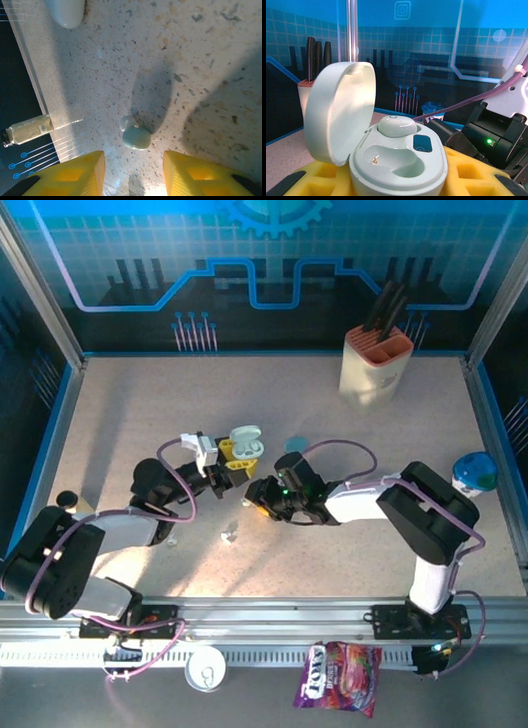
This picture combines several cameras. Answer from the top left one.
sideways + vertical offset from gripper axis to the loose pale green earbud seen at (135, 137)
Right 0.1 centimetres, up 0.8 centimetres
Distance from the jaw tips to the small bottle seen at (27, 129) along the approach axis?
23.6 centimetres
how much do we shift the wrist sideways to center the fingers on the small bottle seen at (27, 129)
Left 25.0 centimetres
